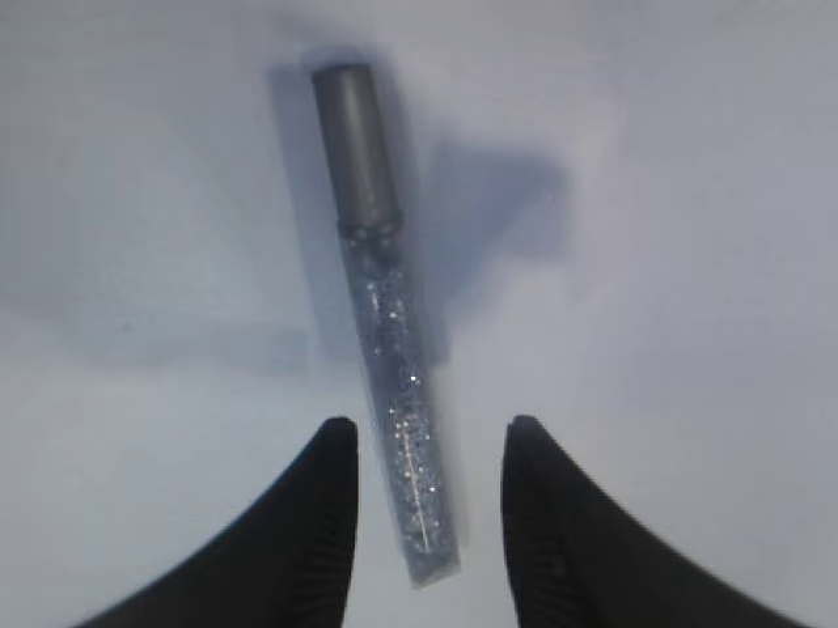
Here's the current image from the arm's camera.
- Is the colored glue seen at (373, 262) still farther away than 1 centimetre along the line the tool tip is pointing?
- yes
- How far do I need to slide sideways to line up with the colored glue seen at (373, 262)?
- 1.2 centimetres left to line up with the colored glue seen at (373, 262).
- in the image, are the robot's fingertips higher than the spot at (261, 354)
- No.
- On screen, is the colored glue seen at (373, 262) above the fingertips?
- Yes.
